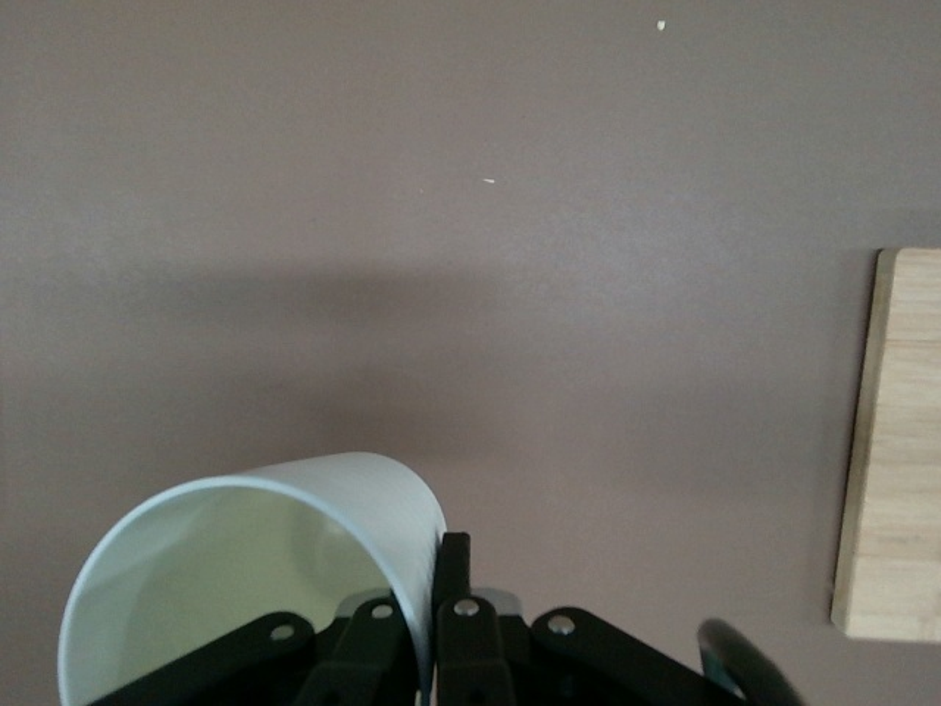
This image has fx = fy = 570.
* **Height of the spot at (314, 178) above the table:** 0.0cm
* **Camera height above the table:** 33.6cm
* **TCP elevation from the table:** 18.2cm
